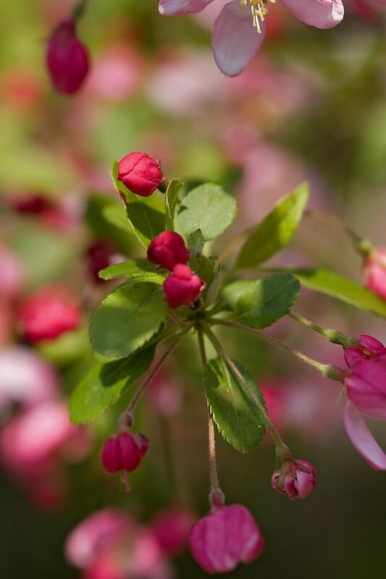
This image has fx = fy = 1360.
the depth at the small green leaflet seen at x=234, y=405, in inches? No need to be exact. 10 inches
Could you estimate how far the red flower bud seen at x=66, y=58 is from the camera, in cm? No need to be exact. 30 centimeters
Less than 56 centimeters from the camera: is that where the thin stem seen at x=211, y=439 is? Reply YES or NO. YES
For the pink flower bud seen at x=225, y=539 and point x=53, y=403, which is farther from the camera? point x=53, y=403
